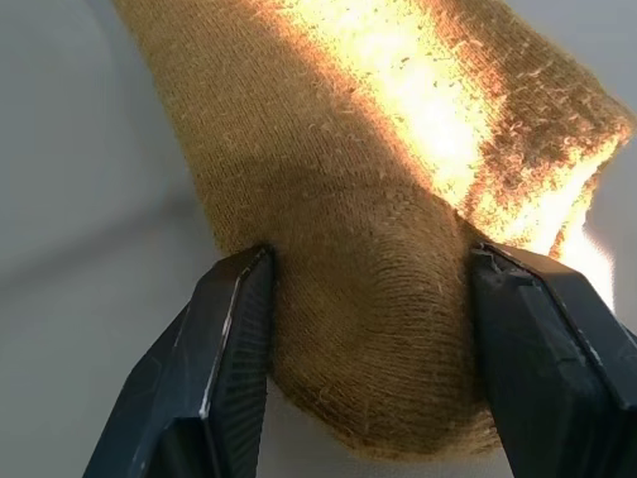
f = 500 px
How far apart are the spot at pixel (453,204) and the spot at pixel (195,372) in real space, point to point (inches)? roughly 2.3 inches
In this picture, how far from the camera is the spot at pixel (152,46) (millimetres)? 115 millimetres, roughly.
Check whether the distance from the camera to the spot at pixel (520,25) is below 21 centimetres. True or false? True.
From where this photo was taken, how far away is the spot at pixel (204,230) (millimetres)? Roughly 104 millimetres.
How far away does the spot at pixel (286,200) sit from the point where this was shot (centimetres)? Roughly 9.6 centimetres.
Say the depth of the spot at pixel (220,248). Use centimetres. Approximately 10.1 centimetres.
